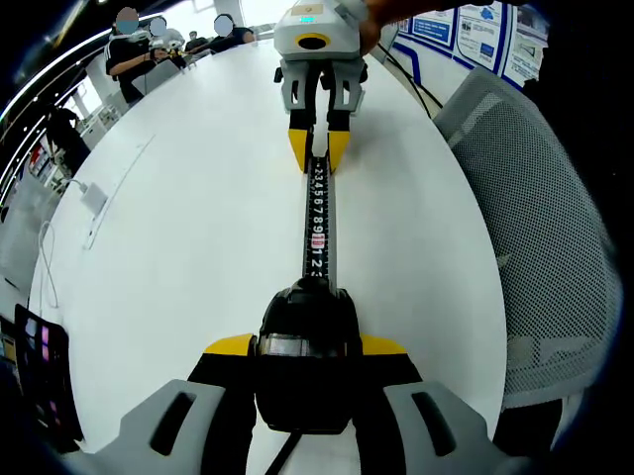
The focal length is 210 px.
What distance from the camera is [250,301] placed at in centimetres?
17.1

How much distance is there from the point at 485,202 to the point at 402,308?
0.695 feet

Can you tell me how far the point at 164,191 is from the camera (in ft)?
0.800

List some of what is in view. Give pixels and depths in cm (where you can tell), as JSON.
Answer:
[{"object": "mesh chair", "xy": [535, 248]}, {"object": "black case", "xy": [309, 346], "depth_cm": 7.8}]

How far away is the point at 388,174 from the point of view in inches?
8.99

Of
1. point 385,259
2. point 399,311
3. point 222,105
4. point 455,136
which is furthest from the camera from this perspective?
point 222,105

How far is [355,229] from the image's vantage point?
0.198 m

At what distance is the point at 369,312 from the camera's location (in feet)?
0.537

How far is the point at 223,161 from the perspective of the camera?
25.7cm

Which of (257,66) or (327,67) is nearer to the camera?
(327,67)

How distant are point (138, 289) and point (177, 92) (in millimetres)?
748

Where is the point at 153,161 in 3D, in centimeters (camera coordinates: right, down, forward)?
(-29.7, -14.9, 29.0)

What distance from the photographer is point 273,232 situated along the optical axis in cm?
20.0

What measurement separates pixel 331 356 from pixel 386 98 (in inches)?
17.30

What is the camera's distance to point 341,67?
0.158 m

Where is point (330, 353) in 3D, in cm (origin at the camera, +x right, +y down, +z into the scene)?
(0.8, 4.6, 7.7)

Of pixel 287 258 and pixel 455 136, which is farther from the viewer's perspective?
pixel 455 136

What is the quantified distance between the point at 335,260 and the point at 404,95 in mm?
405
